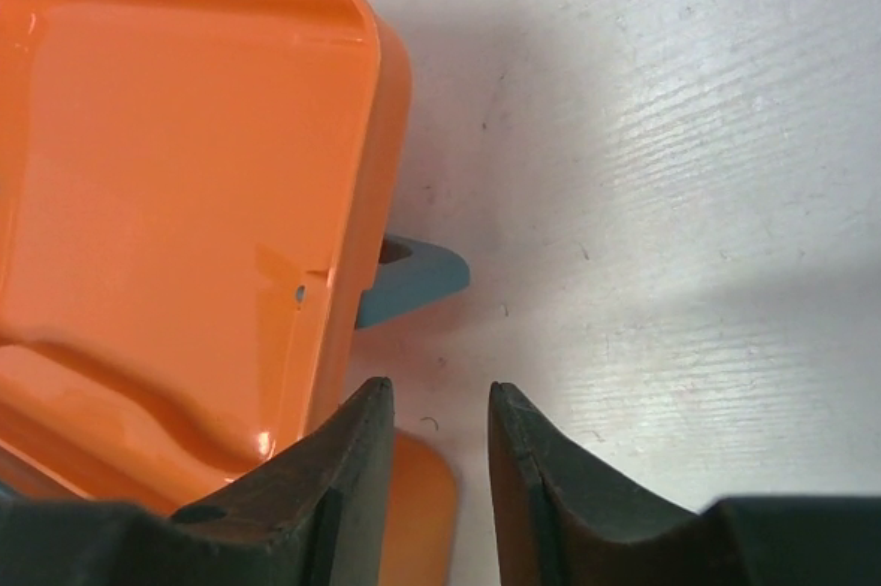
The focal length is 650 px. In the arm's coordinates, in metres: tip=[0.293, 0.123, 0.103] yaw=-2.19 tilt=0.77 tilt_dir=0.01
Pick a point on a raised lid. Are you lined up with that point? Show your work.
Raised lid: at (121, 210)
Going straight down, the gripper lands at: (580, 299)
Error right in the picture ≈ -0.137 m
Error up in the picture ≈ 0.032 m
Picture right, in the arm's axes = (cos(yaw), sin(yaw)) = (cos(-2.19), sin(-2.19)) = (-0.580, -0.814)
Picture up, in the arm's axes = (-sin(yaw), cos(yaw)) = (0.814, -0.580)
Move = error right · picture right + error up · picture up = -0.137 · (-0.580, -0.814) + 0.032 · (0.814, -0.580) = (0.106, 0.093) m
Target = tip + move = (0.293, 0.123) + (0.106, 0.093) = (0.399, 0.216) m
Distance to move = √(0.106² + 0.093²) = 0.141 m
Lined up (within 0.02 m)? 0.141 ≥ 0.02, so no
